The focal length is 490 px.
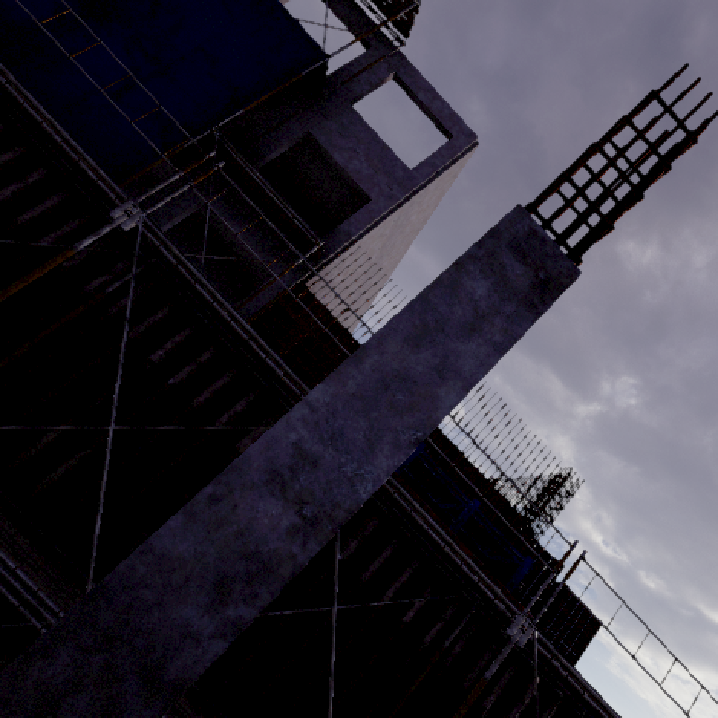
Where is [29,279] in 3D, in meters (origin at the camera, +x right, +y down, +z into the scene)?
(-4.15, -0.98, 6.49)

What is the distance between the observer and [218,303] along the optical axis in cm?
738

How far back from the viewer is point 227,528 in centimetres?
229

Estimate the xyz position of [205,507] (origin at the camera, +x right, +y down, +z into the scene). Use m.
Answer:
(-0.71, 0.70, 2.29)

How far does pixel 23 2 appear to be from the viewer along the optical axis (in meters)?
12.8

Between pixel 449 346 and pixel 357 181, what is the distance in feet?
45.8

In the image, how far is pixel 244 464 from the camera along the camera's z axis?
238 centimetres

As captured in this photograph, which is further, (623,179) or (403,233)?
(403,233)

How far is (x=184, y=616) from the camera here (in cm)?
216

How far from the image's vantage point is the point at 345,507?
243cm

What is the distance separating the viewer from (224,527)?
2.29 metres

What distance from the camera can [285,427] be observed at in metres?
2.47

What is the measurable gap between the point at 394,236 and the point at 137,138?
946cm

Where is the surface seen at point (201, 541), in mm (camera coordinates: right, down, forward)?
(-725, 849, 2251)

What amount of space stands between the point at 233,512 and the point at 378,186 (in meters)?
14.9

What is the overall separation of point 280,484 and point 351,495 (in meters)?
0.36

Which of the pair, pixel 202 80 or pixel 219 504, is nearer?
pixel 219 504

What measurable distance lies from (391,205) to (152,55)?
7.30 m

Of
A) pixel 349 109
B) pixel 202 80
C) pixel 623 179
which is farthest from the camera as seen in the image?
pixel 349 109

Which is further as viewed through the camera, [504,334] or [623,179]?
[623,179]

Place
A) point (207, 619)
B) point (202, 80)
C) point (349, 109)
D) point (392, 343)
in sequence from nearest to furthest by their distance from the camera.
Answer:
point (207, 619) → point (392, 343) → point (202, 80) → point (349, 109)

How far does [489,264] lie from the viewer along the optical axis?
117 inches

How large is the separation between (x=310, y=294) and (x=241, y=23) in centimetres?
740
